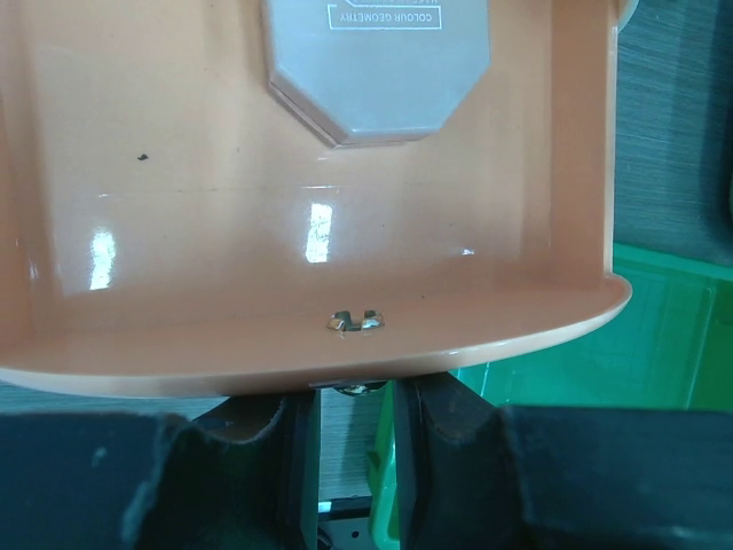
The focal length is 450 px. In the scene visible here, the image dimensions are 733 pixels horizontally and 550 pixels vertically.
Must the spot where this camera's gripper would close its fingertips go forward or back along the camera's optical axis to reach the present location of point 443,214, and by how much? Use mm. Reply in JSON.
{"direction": "forward", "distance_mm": 27}

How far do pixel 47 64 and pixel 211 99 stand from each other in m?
0.049

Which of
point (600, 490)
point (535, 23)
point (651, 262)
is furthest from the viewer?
point (651, 262)

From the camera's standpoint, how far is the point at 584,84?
16.6 cm

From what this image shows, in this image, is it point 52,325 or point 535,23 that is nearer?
point 52,325

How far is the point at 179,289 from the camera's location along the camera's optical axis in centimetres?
15.7

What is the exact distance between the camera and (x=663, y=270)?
42.9 cm

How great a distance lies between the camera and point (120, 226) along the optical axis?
0.150 meters

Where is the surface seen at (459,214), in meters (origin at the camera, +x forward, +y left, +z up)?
(0.177, -0.036, 0.025)

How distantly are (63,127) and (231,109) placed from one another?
0.053 m

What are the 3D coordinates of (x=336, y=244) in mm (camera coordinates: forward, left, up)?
(168, 12, 12)

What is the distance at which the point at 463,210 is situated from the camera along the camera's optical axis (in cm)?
17.7

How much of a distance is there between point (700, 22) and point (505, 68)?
37.8 centimetres

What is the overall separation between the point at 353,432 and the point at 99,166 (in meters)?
0.275

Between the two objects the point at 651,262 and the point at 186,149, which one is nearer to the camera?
the point at 186,149

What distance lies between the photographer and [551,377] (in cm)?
40.4

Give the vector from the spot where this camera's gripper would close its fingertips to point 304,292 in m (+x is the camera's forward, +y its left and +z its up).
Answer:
(0.016, 0.020, 0.013)

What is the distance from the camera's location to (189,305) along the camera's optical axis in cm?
15.7

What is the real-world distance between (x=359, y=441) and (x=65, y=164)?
0.289 metres

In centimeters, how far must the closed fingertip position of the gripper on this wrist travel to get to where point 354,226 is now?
4.2

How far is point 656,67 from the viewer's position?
40.2 centimetres

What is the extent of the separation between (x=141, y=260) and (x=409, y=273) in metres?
0.096

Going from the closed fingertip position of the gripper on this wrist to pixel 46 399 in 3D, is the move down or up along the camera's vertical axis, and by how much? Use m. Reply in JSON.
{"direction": "down", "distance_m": 0.060}

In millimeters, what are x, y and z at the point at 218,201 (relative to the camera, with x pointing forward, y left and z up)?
(156, 52, 27)

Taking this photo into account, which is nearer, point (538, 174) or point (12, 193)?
point (12, 193)

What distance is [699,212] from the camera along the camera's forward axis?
1.440 feet

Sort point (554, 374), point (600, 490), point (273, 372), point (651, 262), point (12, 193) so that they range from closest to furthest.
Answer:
point (600, 490) < point (273, 372) < point (12, 193) < point (651, 262) < point (554, 374)
